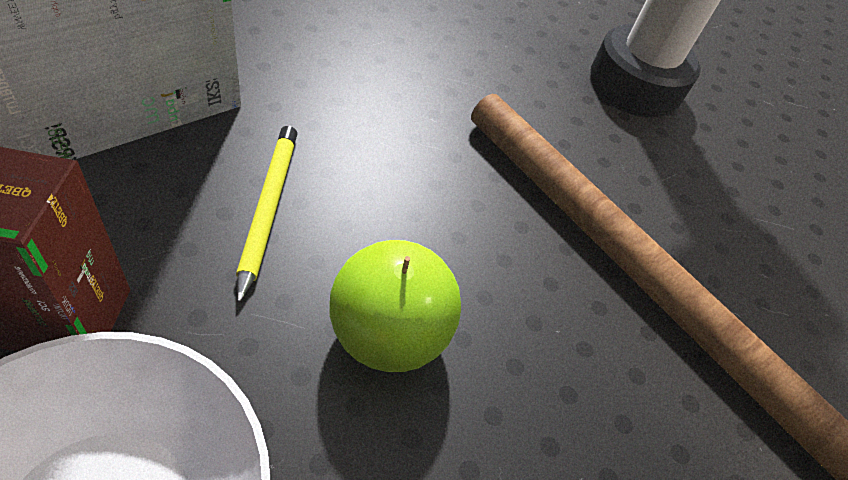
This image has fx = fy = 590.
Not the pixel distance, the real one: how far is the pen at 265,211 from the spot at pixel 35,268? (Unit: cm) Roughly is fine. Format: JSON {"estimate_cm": 13}
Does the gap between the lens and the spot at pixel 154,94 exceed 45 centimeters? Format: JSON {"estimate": false}
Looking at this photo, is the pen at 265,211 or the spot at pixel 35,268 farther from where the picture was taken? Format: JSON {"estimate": "pen at 265,211"}
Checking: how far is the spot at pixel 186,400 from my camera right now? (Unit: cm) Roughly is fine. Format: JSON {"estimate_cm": 25}
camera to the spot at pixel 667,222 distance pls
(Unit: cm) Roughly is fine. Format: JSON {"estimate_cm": 39}
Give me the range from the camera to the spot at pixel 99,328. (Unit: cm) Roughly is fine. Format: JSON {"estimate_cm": 27}
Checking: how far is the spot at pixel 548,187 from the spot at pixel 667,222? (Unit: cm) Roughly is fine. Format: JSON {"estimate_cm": 9}
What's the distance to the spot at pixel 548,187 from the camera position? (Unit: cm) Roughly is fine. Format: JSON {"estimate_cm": 37}
